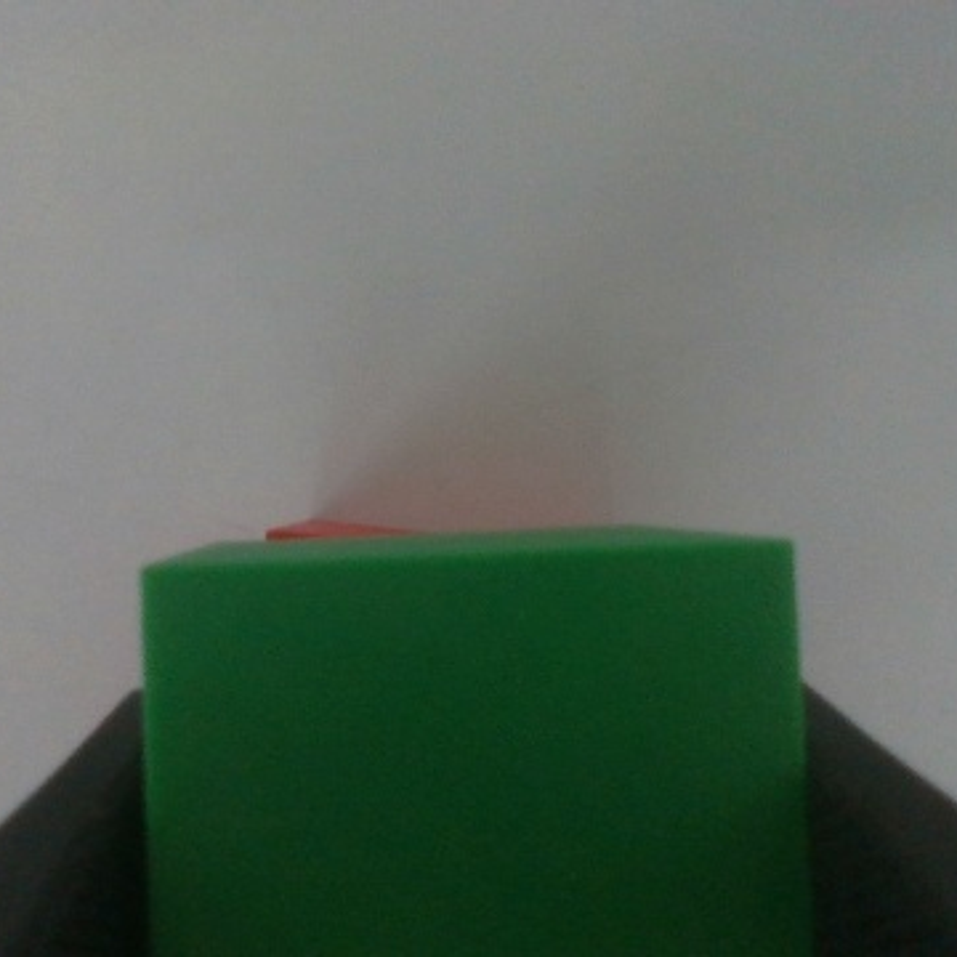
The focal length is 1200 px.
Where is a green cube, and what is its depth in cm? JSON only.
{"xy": [477, 721], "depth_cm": 9.8}
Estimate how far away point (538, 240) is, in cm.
19.2
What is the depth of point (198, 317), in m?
0.191
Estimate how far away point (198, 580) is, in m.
0.100
